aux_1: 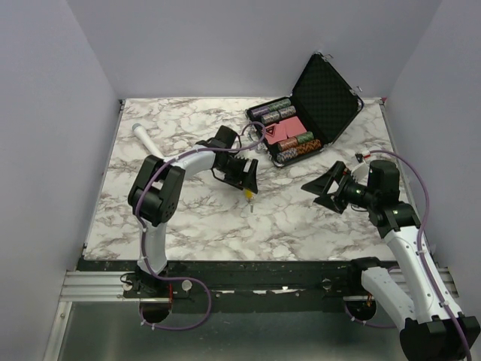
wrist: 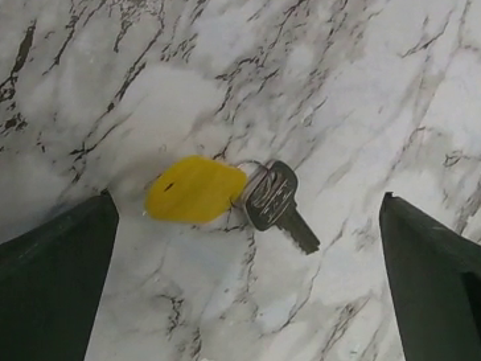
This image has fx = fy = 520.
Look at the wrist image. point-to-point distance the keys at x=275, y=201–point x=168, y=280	4.7 centimetres.
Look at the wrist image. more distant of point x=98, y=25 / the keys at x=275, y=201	The keys at x=275, y=201.
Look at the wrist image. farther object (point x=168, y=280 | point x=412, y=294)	Point x=168, y=280.
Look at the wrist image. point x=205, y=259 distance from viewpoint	18.7 centimetres.
